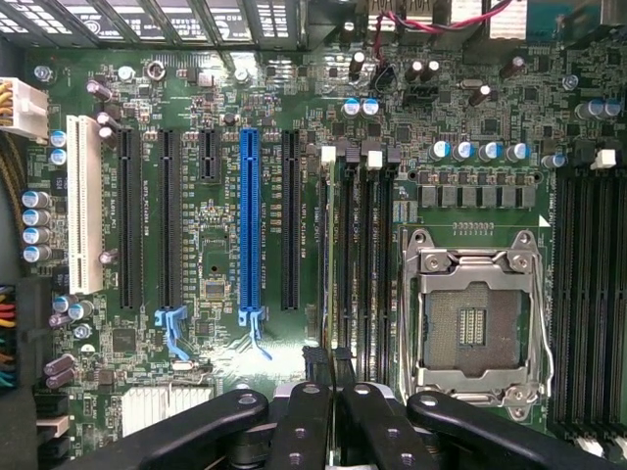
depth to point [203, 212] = 20 centimeters.
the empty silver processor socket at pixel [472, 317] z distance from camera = 20 centimeters.
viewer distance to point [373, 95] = 20 centimeters.
